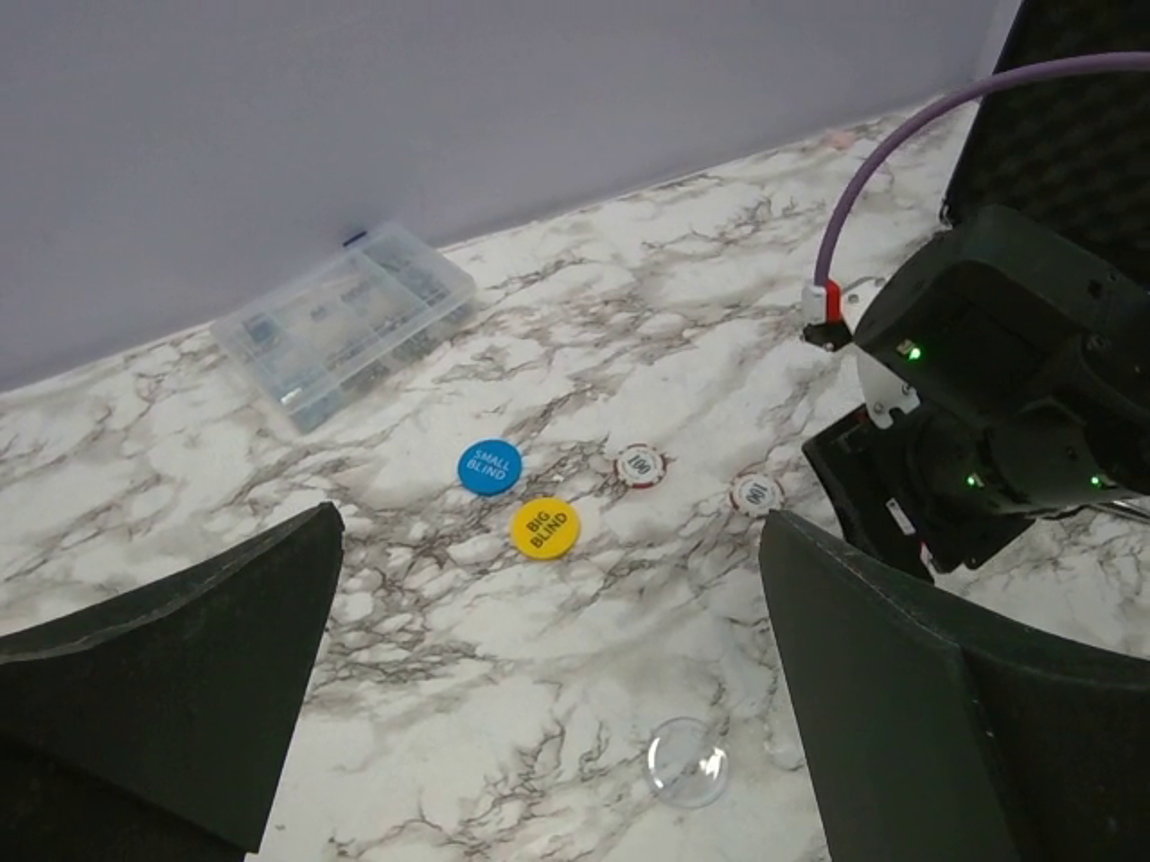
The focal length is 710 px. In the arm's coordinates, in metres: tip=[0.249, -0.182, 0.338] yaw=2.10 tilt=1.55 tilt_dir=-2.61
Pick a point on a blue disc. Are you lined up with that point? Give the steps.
Blue disc: at (487, 467)
Going straight down, the gripper lands at: (599, 822)
Error right in the image ~ -0.081 m
Error up in the image ~ 0.247 m
Image right, in the arm's axes = (cos(yaw), sin(yaw)) = (cos(2.10), sin(2.10)) = (-0.505, 0.863)
Image up, in the arm's axes = (-sin(yaw), cos(yaw)) = (-0.863, -0.505)
Move = error right * image right + error up * image up = -0.081 * (-0.505, 0.863) + 0.247 * (-0.863, -0.505) = (-0.172, -0.195) m
Goal = tip + move = (0.249, -0.182) + (-0.172, -0.195) = (0.077, -0.377) m
Length of the move = sqrt((-0.172)**2 + (-0.195)**2) = 0.260 m
Lined up (within 0.02 m)? 0.260 >= 0.02, so no
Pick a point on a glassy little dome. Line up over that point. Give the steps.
Glassy little dome: at (687, 764)
Going straight down, the gripper lands at: (599, 822)
Error right in the image ~ 0.053 m
Error up in the image ~ 0.031 m
Image right, in the arm's axes = (cos(yaw), sin(yaw)) = (cos(2.10), sin(2.10)) = (-0.505, 0.863)
Image up, in the arm's axes = (-sin(yaw), cos(yaw)) = (-0.863, -0.505)
Move = error right * image right + error up * image up = 0.053 * (-0.505, 0.863) + 0.031 * (-0.863, -0.505) = (-0.054, 0.030) m
Goal = tip + move = (0.249, -0.182) + (-0.054, 0.030) = (0.195, -0.152) m
Length of the move = sqrt((-0.054)**2 + 0.030**2) = 0.062 m
Lined up already (within 0.02 m)? 0.062 >= 0.02, so no
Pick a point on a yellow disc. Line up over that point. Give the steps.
Yellow disc: at (543, 528)
Going straight down, the gripper lands at: (599, 822)
Error right in the image ~ -0.037 m
Error up in the image ~ 0.192 m
Image right, in the arm's axes = (cos(yaw), sin(yaw)) = (cos(2.10), sin(2.10)) = (-0.505, 0.863)
Image up, in the arm's axes = (-sin(yaw), cos(yaw)) = (-0.863, -0.505)
Move = error right * image right + error up * image up = -0.037 * (-0.505, 0.863) + 0.192 * (-0.863, -0.505) = (-0.147, -0.129) m
Goal = tip + move = (0.249, -0.182) + (-0.147, -0.129) = (0.102, -0.311) m
Length of the move = sqrt((-0.147)**2 + (-0.129)**2) = 0.196 m
Lined up already (within 0.02 m)? 0.196 >= 0.02, so no
